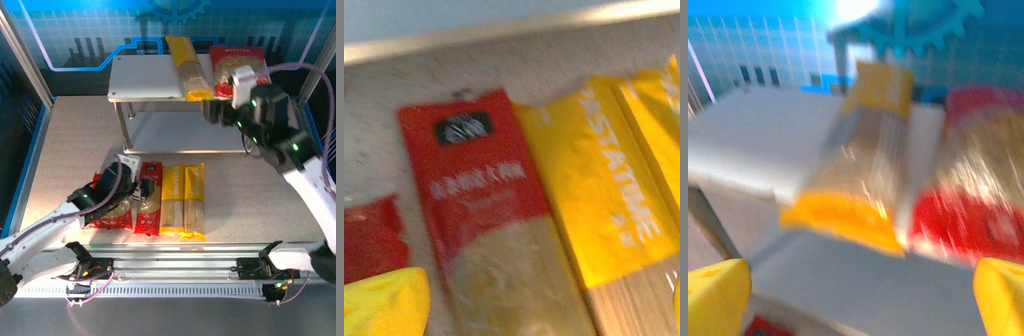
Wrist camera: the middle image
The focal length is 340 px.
The range from the camera to the yellow spaghetti pack located at 603,208 is twenty-three centimetres.
The range from the camera to the narrow red pack located at 484,242 is twenty-two centimetres.
The range from the camera to the surface at 652,8 is twenty-seven centimetres.
The range from the camera to the surface at 601,93 is twenty-seven centimetres.
The range from the camera to the surface at 554,75 is thirty centimetres.
The range from the camera to the surface at 397,188 is twenty-five centimetres.
Weighing the surface at 431,64 against the surface at 492,156 for camera distance, the nearer is the surface at 492,156.
